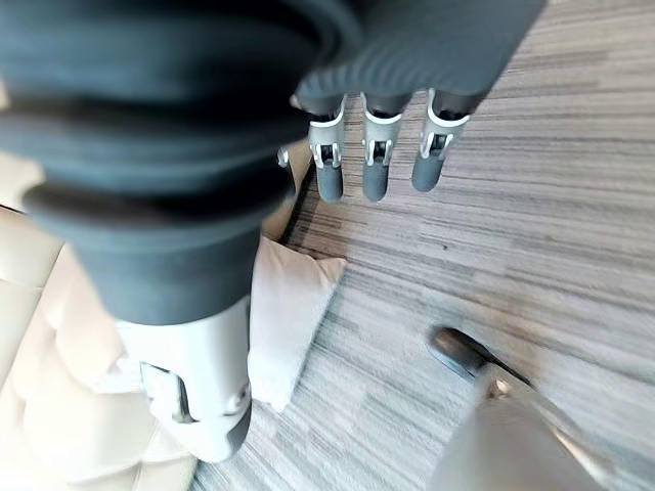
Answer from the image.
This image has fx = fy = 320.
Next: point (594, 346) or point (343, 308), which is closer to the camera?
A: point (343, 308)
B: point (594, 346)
B
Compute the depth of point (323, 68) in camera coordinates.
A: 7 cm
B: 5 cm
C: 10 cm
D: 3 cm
A
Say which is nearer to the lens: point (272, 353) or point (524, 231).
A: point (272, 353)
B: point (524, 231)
B
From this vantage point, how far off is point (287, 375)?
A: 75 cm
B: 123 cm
A
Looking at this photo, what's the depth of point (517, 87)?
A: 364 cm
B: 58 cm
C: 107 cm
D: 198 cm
B
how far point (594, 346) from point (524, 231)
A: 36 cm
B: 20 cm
B
